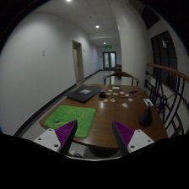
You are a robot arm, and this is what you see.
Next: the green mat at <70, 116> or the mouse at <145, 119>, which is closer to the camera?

The mouse.

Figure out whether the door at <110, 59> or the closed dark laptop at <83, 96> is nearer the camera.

The closed dark laptop.

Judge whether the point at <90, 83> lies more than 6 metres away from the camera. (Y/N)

N.

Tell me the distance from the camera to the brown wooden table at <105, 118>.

0.361 metres.

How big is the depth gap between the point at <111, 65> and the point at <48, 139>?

6.158 metres.

